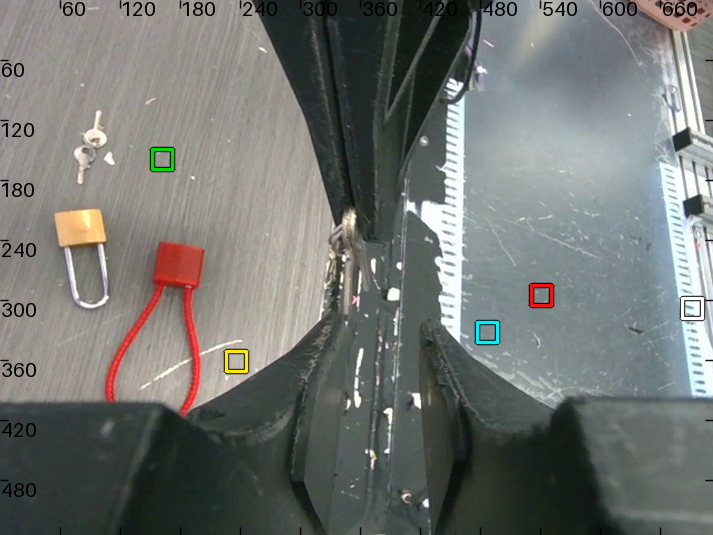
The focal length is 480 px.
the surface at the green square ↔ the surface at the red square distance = 0.397 metres
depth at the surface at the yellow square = 0.384 metres
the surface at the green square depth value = 0.409 metres
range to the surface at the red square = 0.513 metres
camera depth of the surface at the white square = 0.602 metres
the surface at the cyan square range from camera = 0.473 metres
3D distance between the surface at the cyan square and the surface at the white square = 0.337 metres
